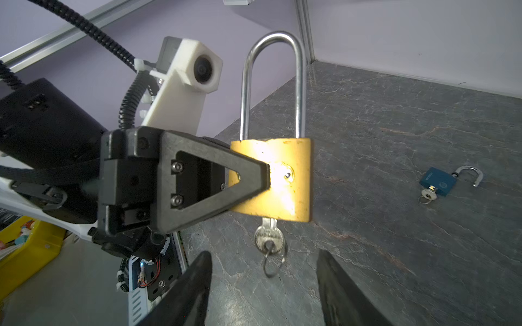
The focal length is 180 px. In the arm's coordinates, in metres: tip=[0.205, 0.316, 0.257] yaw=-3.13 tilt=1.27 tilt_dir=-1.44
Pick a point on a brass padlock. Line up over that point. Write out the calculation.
Brass padlock: at (281, 203)
Where the gripper would land: (322, 316)
Error right in the image ≈ 0.014 m, after correcting for the viewing angle (in raw pixels, the point is left of the landing spot)
Error up in the image ≈ 0.027 m
Image right, in the arm's axes = (cos(yaw), sin(yaw)) = (cos(-3.13), sin(-3.13)) = (-1.000, -0.012)
Image up, in the arm's axes = (-sin(yaw), cos(yaw)) = (0.012, -1.000)
Move = error right × image right + error up × image up = 0.014 × (-1.000, -0.012) + 0.027 × (0.012, -1.000) = (-0.014, -0.027) m
Goal = tip + move = (0.205, 0.316) + (-0.014, -0.027) = (0.191, 0.289) m
Length of the move = √((-0.014)² + (-0.027)²) = 0.030 m
Already lined up (within 0.02 m)? 0.030 ≥ 0.02, so no
